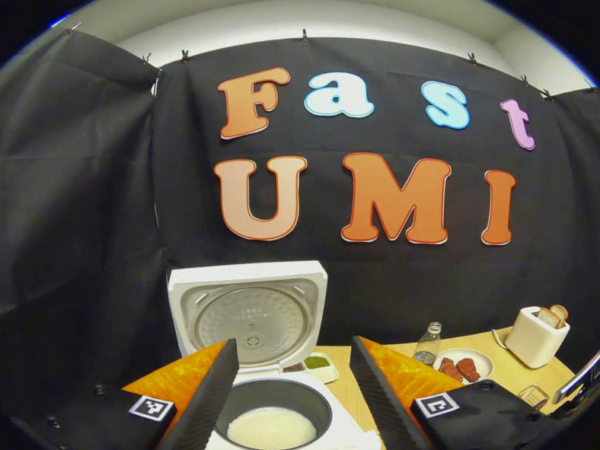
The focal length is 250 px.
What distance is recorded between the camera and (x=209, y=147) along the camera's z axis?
32.26 inches

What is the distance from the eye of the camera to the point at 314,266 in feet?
1.163

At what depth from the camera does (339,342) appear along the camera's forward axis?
2.477 feet

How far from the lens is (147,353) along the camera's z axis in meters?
0.699

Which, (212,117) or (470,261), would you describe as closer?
(470,261)

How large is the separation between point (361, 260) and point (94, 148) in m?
0.961

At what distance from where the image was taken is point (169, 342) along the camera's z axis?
868mm

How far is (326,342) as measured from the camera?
764 mm

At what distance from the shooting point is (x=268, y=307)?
1.130ft

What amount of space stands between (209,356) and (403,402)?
0.333 ft

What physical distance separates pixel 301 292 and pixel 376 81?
32.69 inches

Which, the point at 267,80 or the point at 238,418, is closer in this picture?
the point at 238,418

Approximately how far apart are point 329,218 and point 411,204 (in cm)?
26.7

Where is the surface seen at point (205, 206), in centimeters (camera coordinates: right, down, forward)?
(-34.6, -8.1, 85.0)

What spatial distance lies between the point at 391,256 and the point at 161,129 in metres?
1.052

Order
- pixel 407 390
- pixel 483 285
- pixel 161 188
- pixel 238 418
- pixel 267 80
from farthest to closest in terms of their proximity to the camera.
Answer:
pixel 161 188 > pixel 267 80 > pixel 483 285 > pixel 238 418 > pixel 407 390

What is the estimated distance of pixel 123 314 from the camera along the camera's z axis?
2.066 feet

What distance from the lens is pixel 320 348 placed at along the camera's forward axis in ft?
2.285

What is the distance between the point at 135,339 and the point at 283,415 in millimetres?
671

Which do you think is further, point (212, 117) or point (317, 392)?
point (212, 117)

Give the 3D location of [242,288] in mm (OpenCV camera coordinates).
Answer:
(-80, 100, 323)

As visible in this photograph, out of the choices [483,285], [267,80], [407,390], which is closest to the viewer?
[407,390]

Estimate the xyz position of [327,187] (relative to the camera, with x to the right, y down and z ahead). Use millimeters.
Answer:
(84, -133, 749)
